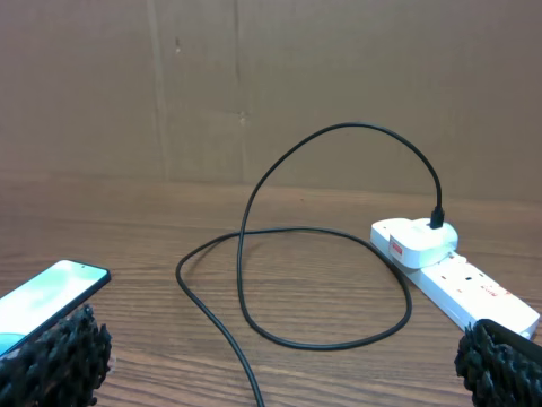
[INFO] the point at (x=353, y=80) distance from lens: 21.9 in
[INFO] farther one between the point at (x=302, y=259) and the point at (x=63, y=337): the point at (x=302, y=259)
[INFO] camera depth of the point at (x=474, y=382): 3.6 in
[INFO] deeper object, the point at (x=421, y=123) vs the point at (x=283, y=184): the point at (x=283, y=184)
[INFO] range the point at (x=474, y=382) to the point at (x=264, y=77): 21.6 in
